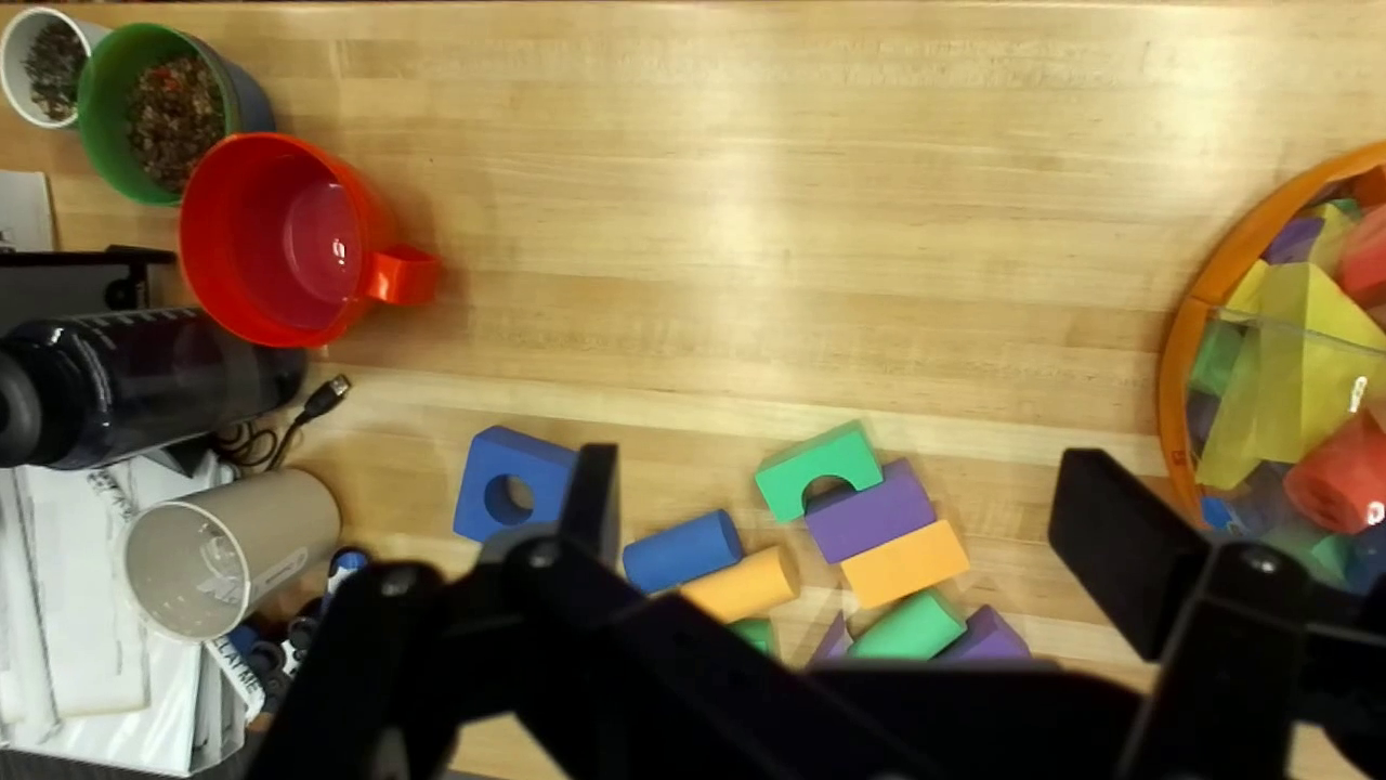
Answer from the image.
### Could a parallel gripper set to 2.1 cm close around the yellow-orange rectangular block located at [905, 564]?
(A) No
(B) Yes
(A)

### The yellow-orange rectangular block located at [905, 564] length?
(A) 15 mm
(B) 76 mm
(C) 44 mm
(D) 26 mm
(B)

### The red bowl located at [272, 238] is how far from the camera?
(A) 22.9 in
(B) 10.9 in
(A)

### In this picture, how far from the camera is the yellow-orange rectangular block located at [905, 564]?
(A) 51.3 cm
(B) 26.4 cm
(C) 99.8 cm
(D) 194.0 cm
(A)

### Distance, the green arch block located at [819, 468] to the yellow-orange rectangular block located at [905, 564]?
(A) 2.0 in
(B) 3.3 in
(B)

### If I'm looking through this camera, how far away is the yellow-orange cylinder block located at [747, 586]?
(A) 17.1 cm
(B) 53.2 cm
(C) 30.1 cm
(B)

